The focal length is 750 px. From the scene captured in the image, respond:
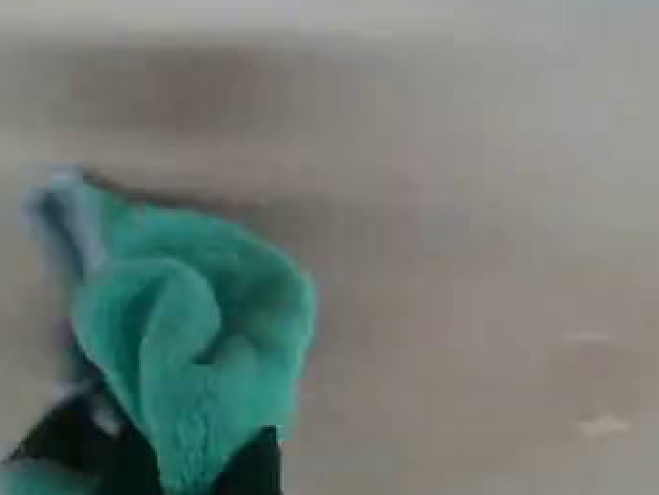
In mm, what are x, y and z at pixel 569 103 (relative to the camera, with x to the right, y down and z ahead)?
(82, -50, 267)

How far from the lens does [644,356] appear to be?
0.310m

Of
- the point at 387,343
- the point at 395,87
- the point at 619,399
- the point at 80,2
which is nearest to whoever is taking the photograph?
the point at 80,2

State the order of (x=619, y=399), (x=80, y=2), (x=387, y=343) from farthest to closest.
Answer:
(x=619, y=399) > (x=387, y=343) > (x=80, y=2)

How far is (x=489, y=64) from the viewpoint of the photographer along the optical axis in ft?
0.847

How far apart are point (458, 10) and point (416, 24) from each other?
1.4 cm

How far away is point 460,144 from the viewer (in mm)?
267

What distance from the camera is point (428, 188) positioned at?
0.888 feet

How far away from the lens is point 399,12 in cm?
24.7

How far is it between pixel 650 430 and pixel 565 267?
0.286ft

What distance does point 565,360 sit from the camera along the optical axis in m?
0.306

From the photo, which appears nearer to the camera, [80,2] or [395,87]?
[80,2]

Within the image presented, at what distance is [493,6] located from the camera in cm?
25.1

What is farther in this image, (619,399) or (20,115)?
(619,399)

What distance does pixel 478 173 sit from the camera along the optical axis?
27.2 centimetres

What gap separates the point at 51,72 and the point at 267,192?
83 mm

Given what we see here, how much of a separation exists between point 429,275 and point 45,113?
14.9 cm

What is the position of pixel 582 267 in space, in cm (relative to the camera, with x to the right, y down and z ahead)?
(9.4, 0.7, 29.1)

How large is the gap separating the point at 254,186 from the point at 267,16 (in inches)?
2.27

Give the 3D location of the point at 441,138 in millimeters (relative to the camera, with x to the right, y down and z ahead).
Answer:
(38, -38, 265)

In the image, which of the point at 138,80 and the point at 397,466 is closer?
the point at 138,80

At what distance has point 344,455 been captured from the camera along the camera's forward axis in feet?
1.008
